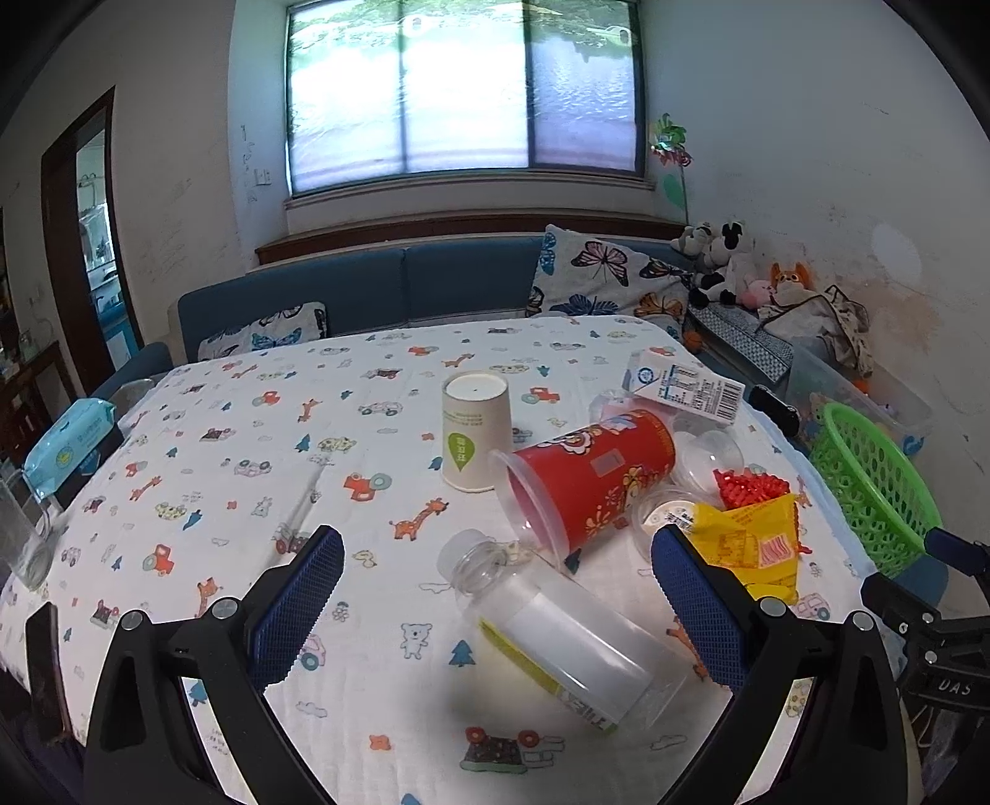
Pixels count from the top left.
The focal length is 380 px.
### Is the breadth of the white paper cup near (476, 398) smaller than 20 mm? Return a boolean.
False

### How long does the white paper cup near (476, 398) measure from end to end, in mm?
101

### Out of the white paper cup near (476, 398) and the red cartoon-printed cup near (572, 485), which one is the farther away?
white paper cup

